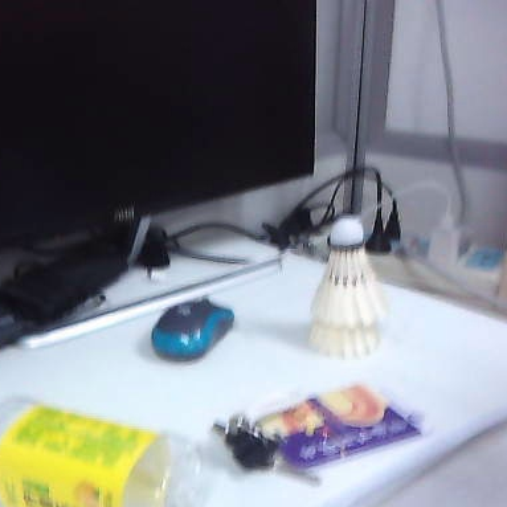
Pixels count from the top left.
camera range to the white feather shuttlecock	49.7 cm
required jaw opening for the white feather shuttlecock	5.2 cm
max dimension of the white feather shuttlecock	9.4 cm
